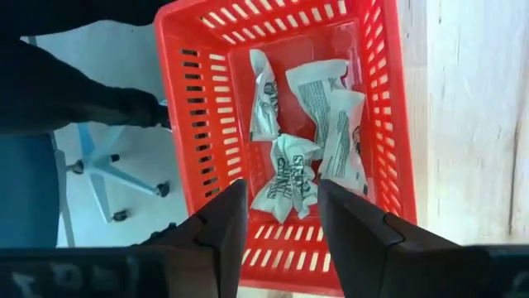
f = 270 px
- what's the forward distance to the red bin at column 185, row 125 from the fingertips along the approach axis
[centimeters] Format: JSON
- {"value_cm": 4.8}
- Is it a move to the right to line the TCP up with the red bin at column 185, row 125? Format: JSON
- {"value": false}
